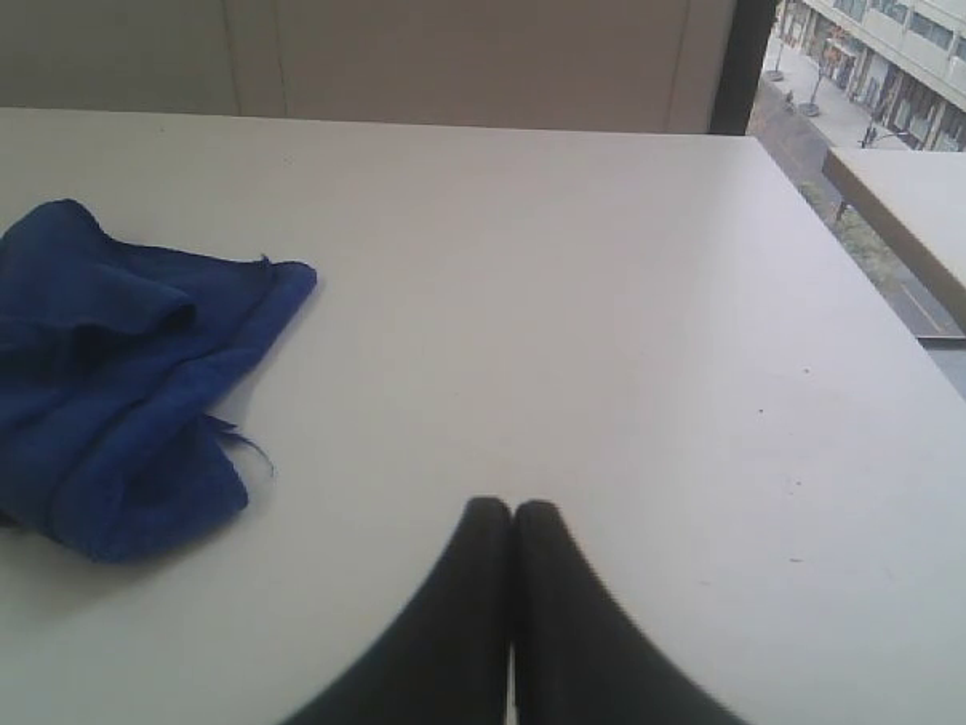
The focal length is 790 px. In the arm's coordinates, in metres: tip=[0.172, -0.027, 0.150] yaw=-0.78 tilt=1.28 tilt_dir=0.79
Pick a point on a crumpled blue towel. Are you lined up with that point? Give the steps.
Crumpled blue towel: pixel (122, 376)
Where the gripper would land if it went straight down: below the image
Gap right in the image: about -0.180 m
Gap up in the image: about 0.222 m
Image right, in the arm's axes = (cos(yaw), sin(yaw)) = (cos(-0.78), sin(-0.78)) = (0.711, -0.703)
Image up, in the arm's axes = (-sin(yaw), cos(yaw)) = (0.703, 0.711)
Move = gap right * image right + gap up * image up = -0.180 * (0.711, -0.703) + 0.222 * (0.703, 0.711) = (0.028, 0.284) m
Goal = tip + move = (0.172, -0.027) + (0.028, 0.284) = (0.200, 0.257) m
Length of the move = sqrt(0.028^2 + 0.284^2) = 0.285 m
Lined up (within 0.02 m)? 0.285 >= 0.02, so no
